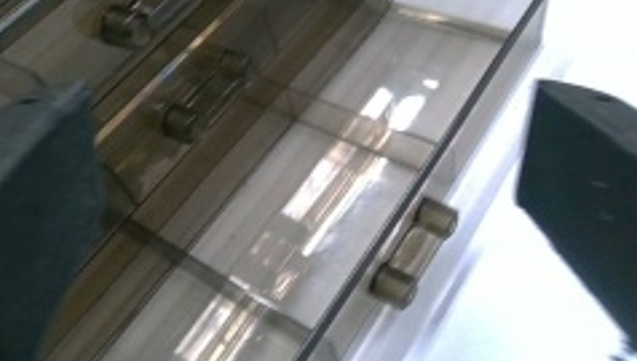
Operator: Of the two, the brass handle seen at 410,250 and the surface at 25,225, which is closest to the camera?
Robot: The surface at 25,225.
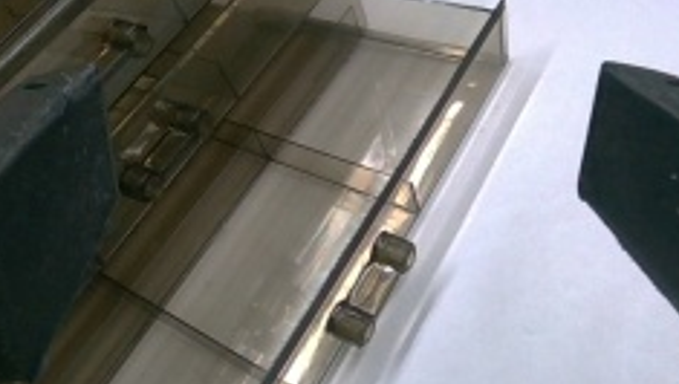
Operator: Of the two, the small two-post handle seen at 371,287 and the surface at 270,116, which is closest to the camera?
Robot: The small two-post handle seen at 371,287.
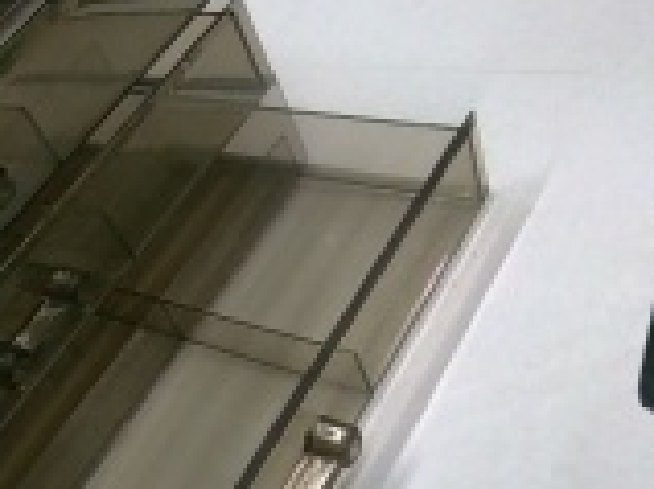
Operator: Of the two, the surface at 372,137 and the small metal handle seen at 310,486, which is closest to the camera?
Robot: The small metal handle seen at 310,486.
